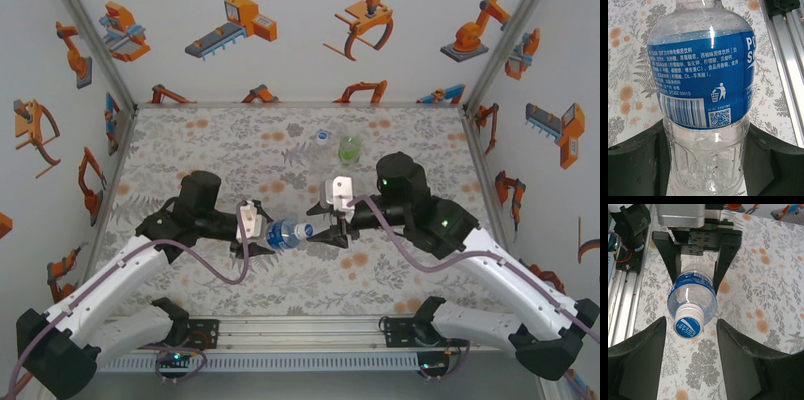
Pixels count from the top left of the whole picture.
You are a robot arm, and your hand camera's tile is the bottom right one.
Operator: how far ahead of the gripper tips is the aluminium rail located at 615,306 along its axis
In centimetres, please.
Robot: 18.7 centimetres
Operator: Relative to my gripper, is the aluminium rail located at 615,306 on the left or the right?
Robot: left
